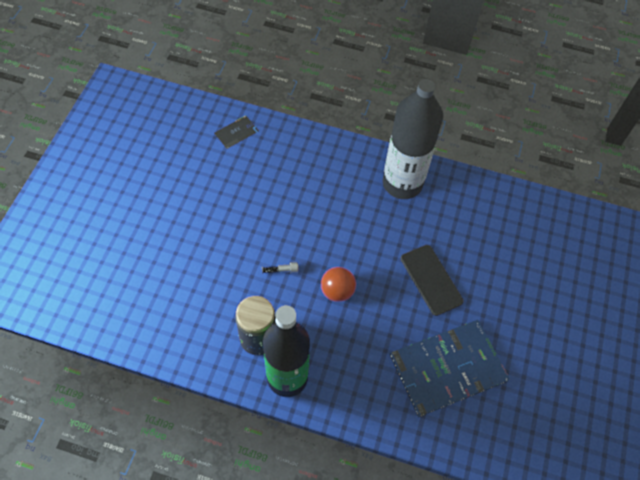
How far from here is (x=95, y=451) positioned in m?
1.994

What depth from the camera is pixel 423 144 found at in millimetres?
1333

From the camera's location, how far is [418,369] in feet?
4.314

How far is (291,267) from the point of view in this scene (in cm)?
139.2

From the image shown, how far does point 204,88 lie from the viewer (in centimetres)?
262.3

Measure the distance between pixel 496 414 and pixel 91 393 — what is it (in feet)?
4.149

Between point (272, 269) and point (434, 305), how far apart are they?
12.74 inches

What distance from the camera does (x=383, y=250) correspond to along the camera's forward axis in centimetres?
144.4

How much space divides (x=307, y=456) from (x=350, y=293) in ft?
2.745

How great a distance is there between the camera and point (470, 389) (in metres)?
1.300

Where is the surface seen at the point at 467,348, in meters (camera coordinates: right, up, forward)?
(0.278, -0.204, 1.337)

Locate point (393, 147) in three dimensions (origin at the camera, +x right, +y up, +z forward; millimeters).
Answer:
(143, 180, 1382)

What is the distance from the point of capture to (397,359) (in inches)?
52.08

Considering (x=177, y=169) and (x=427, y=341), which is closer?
(x=427, y=341)

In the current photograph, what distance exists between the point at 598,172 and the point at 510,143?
320mm

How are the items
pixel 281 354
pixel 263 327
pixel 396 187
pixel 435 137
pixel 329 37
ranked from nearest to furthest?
pixel 281 354
pixel 263 327
pixel 435 137
pixel 396 187
pixel 329 37

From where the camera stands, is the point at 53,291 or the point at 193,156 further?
the point at 193,156
